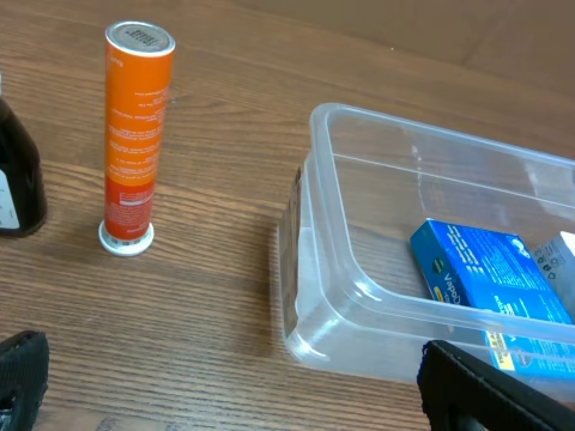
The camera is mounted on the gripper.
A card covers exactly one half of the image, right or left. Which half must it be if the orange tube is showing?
right
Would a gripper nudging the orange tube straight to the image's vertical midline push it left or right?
right
